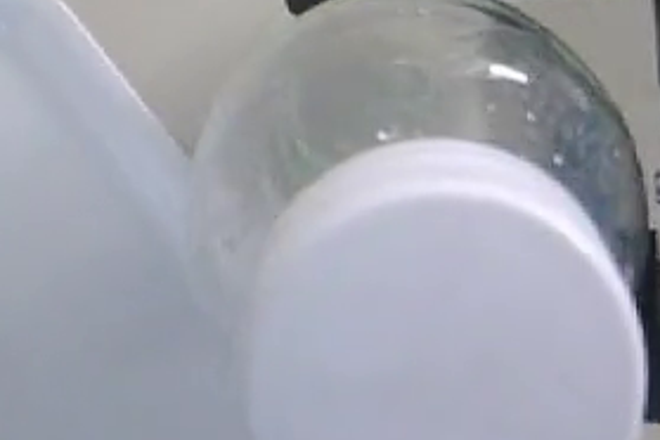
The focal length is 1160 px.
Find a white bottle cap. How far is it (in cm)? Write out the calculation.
Pixel: (448, 348)
Endpoints: (251, 359), (644, 359)
Apparent span = 644 - 251 = 393 px
True span: about 3.6 cm
Depth = focal length * true span / apparent span = 1160 * 3.6 / 393 = 10.6 cm
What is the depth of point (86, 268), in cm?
30.8
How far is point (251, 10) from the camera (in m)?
0.327
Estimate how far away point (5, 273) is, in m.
0.303
